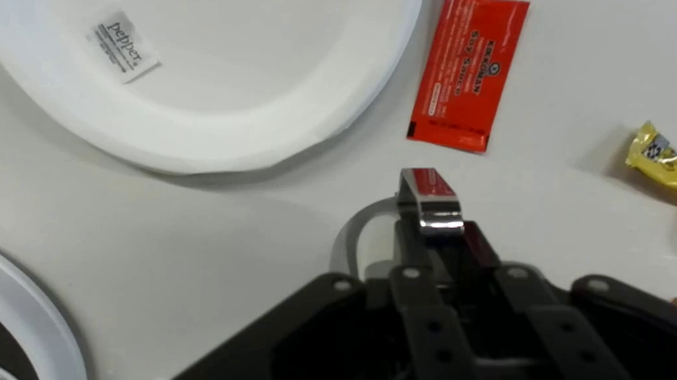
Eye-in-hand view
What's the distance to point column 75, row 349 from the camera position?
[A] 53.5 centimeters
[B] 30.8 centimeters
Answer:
[B] 30.8 centimeters
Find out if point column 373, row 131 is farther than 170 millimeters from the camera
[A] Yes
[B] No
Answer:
[A] Yes
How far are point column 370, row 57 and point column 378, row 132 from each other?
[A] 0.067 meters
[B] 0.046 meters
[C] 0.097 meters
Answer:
[B] 0.046 meters
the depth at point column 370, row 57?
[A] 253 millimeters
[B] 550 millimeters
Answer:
[A] 253 millimeters
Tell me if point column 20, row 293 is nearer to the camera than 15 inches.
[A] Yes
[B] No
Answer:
[A] Yes
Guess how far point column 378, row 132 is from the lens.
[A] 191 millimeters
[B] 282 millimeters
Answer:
[B] 282 millimeters
